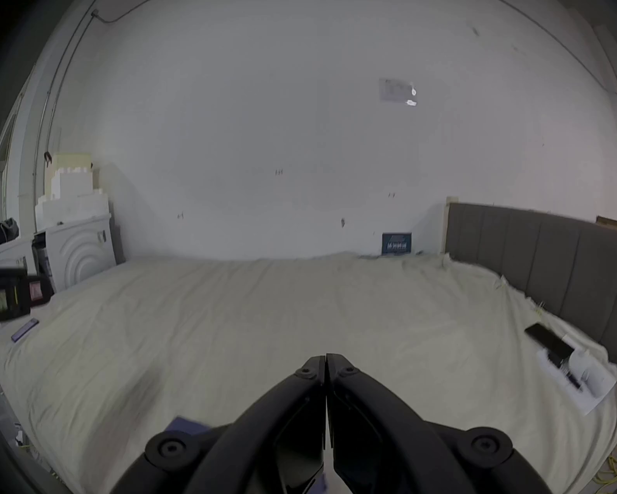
What's the depth to point (320, 338), in inches?

18.0 inches

I want to know how far point (219, 205) is from the camera. Use inches.

47.5 inches

Could you work out the distance between point (285, 122) and point (320, 338), in inches?

43.2 inches

what depth is point (285, 122) at
Use inches.

42.9 inches

Depth reading at point (249, 90), in inches?

41.5 inches

Okay, point (313, 244) versus point (318, 336): which one's closer to the camera?

point (318, 336)

how far away is point (284, 222) from the camera in this shot
Use inches.

47.4 inches

Now find how far point (284, 222) is from point (313, 244). Use inches.

7.9 inches

